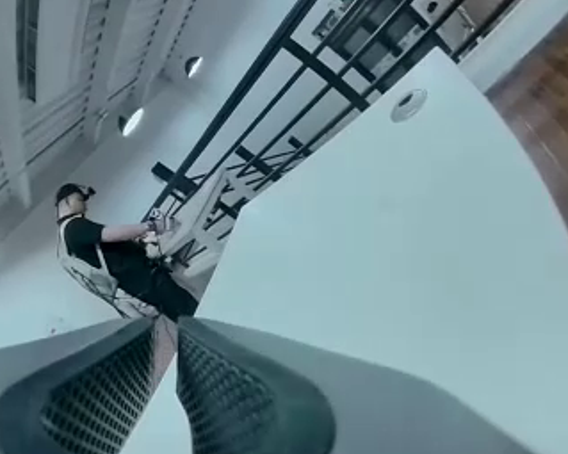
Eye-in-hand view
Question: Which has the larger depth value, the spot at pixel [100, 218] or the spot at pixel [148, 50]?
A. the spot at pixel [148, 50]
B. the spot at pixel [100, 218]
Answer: A. the spot at pixel [148, 50]

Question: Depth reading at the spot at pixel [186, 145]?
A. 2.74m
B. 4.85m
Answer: B. 4.85m

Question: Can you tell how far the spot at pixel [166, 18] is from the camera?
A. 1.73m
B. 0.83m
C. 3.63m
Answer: C. 3.63m

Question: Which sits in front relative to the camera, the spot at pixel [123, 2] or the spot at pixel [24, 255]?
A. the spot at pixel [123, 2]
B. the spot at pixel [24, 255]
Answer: A. the spot at pixel [123, 2]

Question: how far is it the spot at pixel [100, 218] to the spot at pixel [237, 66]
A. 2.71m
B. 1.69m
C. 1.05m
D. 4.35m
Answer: D. 4.35m

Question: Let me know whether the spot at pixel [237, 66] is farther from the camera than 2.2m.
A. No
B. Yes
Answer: B. Yes

